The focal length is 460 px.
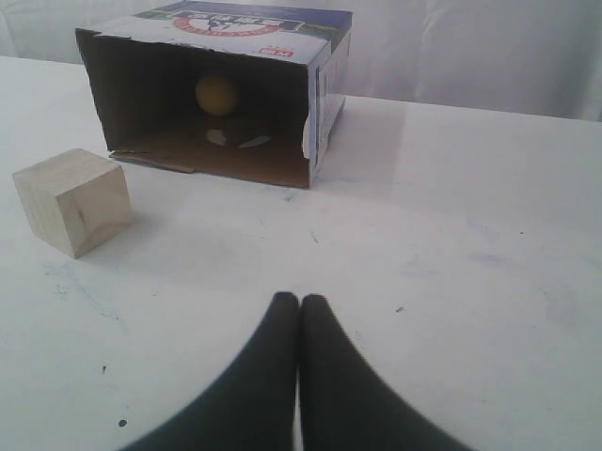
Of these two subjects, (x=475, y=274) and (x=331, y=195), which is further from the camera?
(x=331, y=195)

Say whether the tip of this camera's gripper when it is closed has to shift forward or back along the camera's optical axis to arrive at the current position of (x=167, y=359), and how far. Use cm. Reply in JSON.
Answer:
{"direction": "forward", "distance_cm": 18.7}

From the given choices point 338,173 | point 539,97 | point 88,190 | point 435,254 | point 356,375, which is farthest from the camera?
point 539,97

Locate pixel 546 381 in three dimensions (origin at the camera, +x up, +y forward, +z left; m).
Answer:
(-0.113, 0.301, -0.158)

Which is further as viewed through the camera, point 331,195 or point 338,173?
point 338,173

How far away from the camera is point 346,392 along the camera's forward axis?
7.4 cm

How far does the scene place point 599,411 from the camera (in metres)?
0.284

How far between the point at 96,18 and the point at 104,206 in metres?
0.618

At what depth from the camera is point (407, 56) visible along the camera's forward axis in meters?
0.756

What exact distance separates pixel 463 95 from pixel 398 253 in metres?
0.466

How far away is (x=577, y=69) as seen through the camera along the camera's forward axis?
2.364 ft

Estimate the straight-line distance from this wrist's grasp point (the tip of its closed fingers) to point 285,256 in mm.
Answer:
276

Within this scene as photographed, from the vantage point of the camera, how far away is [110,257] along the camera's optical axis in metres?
0.389

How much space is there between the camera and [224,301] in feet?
1.152

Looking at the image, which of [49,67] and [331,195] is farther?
[49,67]

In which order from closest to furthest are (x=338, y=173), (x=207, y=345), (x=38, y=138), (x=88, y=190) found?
(x=207, y=345), (x=88, y=190), (x=338, y=173), (x=38, y=138)

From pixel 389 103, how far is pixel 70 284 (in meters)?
0.511

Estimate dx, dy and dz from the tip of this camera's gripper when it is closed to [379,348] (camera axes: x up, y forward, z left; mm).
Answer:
(-66, 199, -55)

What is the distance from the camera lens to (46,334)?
0.321 meters

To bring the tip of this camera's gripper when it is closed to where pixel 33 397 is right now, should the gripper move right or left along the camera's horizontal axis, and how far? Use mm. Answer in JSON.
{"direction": "left", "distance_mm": 160}

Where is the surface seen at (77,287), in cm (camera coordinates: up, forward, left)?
(-6.3, 35.9, 17.1)

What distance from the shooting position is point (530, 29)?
2.304 ft

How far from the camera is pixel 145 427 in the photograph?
268mm

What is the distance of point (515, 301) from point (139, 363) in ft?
0.913

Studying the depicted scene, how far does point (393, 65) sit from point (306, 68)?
39.3 centimetres

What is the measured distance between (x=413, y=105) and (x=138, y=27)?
400mm

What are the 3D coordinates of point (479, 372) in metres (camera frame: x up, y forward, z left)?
(-0.109, 0.305, -0.117)
